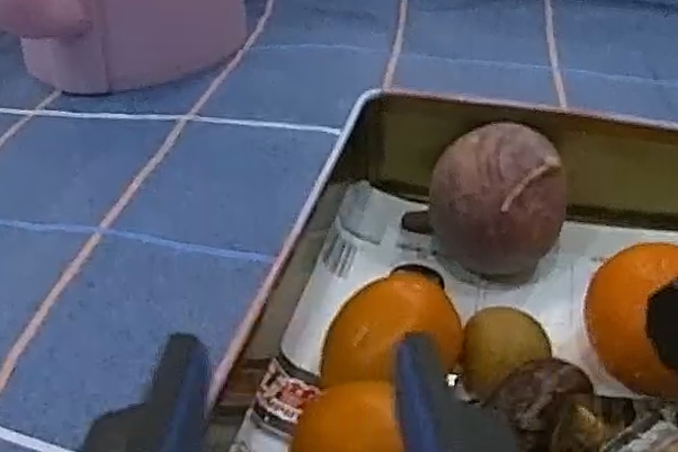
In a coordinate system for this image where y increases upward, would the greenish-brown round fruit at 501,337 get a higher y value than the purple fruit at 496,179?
no
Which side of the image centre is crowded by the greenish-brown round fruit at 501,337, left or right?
right
